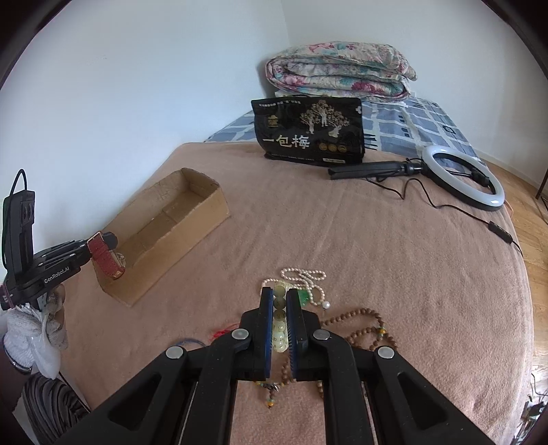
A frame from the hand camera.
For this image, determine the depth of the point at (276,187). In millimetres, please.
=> 402 mm
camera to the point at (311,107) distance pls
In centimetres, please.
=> 34.4 cm
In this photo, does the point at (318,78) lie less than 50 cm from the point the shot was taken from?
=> no
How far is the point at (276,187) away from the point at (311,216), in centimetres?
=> 10.6 cm
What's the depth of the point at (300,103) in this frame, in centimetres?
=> 34.8 cm
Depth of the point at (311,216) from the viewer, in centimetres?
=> 33.6 cm
